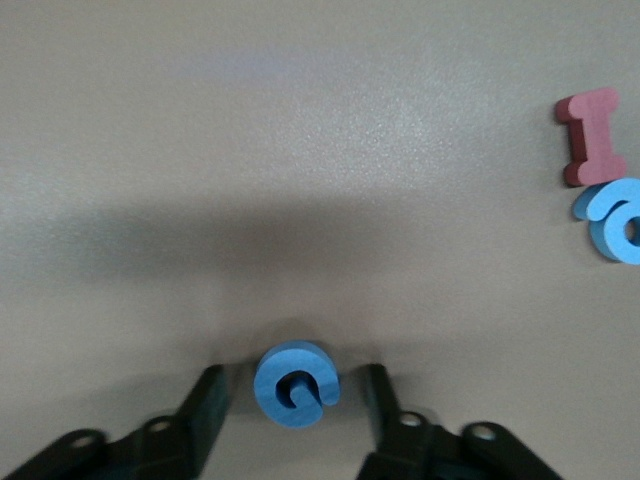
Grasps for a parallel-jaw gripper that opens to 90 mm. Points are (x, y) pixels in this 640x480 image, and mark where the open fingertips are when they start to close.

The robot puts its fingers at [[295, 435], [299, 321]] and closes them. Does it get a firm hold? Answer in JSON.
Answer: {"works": true}

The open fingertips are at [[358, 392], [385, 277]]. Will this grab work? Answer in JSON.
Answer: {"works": false, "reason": "misses"}

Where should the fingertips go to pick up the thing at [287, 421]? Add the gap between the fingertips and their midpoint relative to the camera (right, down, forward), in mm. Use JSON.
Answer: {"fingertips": [[229, 373], [366, 386]], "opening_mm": 54, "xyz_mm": [-9, 54, 150]}

